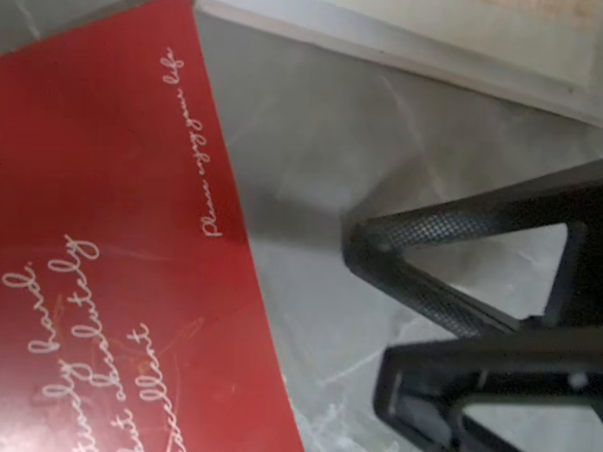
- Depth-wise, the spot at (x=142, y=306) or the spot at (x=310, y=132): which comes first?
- The spot at (x=142, y=306), I think.
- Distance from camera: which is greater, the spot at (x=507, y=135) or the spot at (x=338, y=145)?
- The spot at (x=507, y=135) is further.
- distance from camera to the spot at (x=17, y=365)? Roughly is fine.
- Its depth is about 5 inches.
